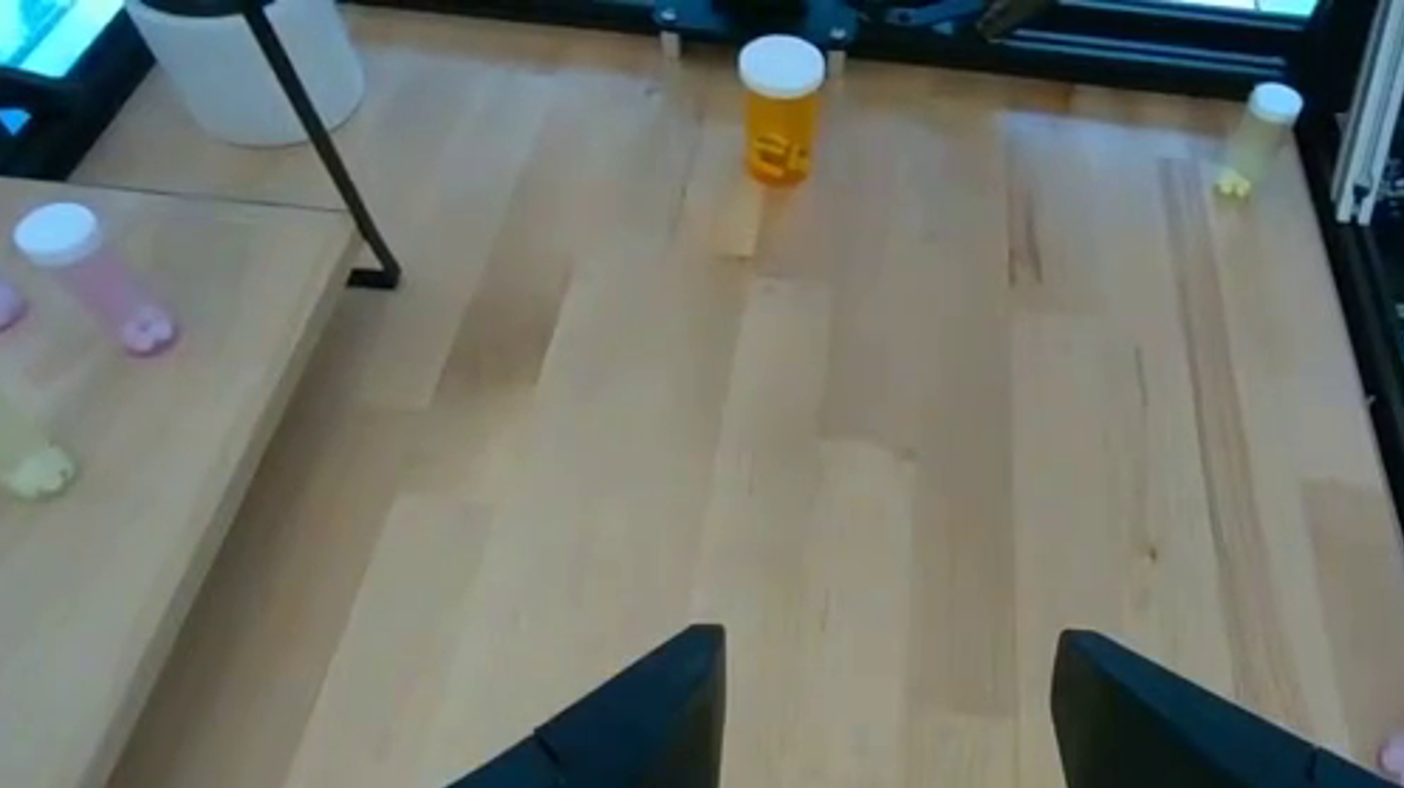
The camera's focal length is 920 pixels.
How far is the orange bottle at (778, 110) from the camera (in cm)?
49.9
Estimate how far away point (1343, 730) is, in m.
0.383
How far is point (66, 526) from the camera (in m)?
0.346
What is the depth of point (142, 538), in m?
0.345
